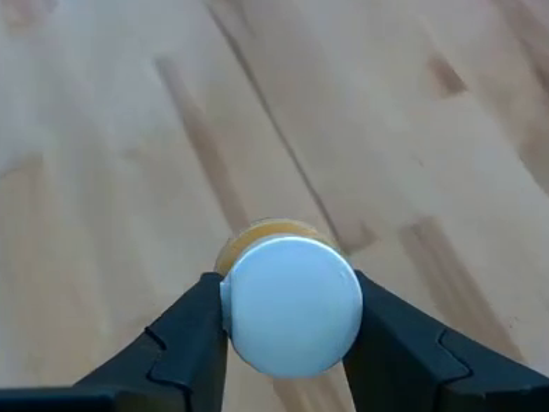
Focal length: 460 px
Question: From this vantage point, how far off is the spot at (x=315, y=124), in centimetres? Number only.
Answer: 23.3

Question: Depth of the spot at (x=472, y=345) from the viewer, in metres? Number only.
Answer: 0.071

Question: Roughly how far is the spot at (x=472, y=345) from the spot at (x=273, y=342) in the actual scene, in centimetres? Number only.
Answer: 3.3

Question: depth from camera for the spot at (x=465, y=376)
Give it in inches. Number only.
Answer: 2.4

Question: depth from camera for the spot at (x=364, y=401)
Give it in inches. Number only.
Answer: 3.4

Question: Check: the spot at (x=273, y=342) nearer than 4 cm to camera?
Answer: No.

